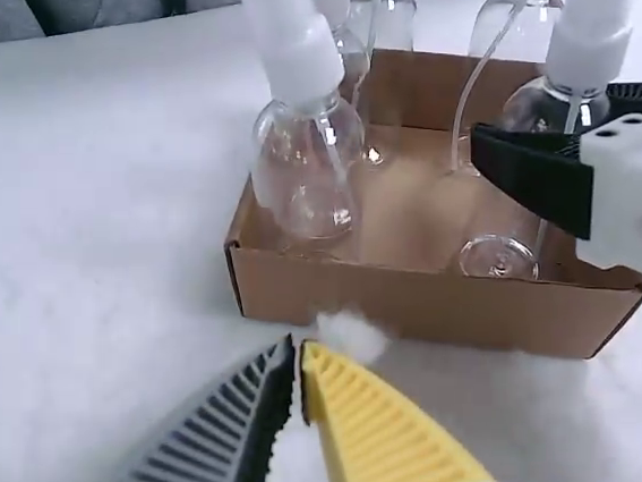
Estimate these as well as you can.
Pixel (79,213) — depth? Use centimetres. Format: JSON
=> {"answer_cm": 27.7}
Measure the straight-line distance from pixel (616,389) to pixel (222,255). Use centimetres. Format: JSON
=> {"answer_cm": 18.5}
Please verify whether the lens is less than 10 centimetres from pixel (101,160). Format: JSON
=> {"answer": false}
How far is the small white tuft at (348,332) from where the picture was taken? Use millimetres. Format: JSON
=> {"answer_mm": 220}
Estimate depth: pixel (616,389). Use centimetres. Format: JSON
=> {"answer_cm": 20.8}
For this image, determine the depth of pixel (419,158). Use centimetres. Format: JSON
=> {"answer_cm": 30.5}
